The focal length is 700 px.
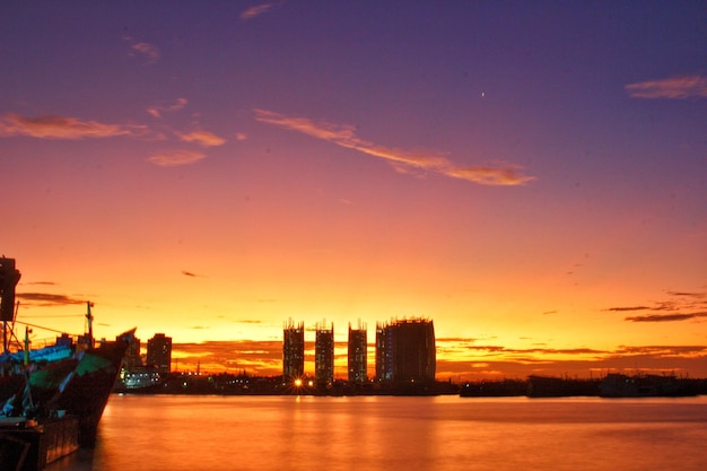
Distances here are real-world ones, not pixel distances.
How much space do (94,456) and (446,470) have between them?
3028 cm

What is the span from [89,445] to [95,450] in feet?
6.11

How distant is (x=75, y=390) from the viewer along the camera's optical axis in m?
67.9

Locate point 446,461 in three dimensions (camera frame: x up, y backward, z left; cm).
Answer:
(-1985, -6153, -819)

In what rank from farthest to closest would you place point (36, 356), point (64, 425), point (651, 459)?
1. point (36, 356)
2. point (651, 459)
3. point (64, 425)

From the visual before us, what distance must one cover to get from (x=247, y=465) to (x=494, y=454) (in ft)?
81.2

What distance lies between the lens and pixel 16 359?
7656 centimetres

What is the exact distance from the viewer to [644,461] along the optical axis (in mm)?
62812

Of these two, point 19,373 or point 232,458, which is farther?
point 19,373

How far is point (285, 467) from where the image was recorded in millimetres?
57406

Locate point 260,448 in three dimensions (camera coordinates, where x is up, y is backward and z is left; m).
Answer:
(-22.03, -72.25, 9.62)

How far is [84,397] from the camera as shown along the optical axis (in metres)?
67.4

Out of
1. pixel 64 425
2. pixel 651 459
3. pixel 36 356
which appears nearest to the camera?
pixel 64 425

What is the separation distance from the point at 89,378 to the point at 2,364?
55.2ft

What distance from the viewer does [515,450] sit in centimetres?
7300

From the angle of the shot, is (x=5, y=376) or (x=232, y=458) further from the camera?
(x=5, y=376)

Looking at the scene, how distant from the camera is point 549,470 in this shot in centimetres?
5531

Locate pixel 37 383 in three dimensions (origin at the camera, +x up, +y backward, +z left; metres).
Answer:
(-15.41, -72.94, 32.89)

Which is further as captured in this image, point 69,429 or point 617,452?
point 617,452

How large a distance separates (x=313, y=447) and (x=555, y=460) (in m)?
25.4

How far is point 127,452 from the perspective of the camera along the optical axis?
67.6 meters

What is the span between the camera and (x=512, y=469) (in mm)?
56688

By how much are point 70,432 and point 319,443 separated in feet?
100
